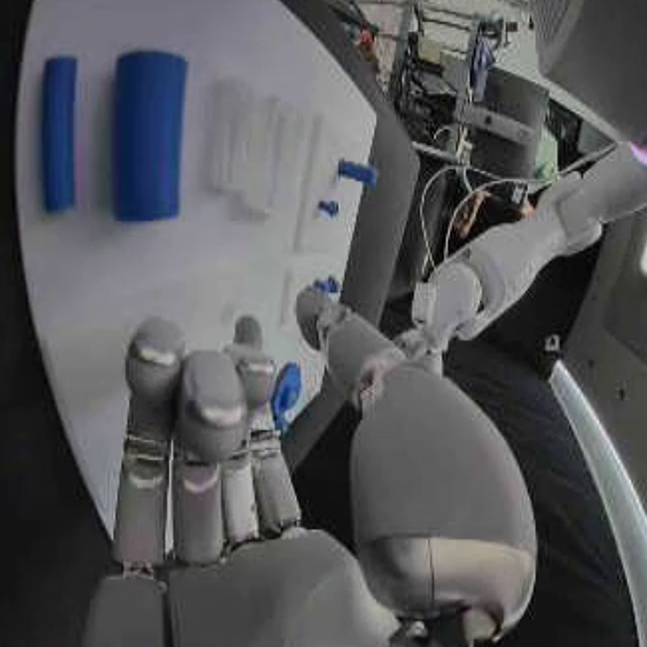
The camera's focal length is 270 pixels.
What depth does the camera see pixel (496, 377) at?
Its depth is about 204.0 centimetres.
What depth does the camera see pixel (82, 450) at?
Its depth is about 11.2 centimetres.
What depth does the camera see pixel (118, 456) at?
Its depth is about 13.5 centimetres.
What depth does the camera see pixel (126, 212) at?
Its depth is about 9.7 centimetres.
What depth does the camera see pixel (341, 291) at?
Its depth is about 44.3 centimetres.
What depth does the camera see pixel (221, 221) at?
Its depth is about 17.7 centimetres.
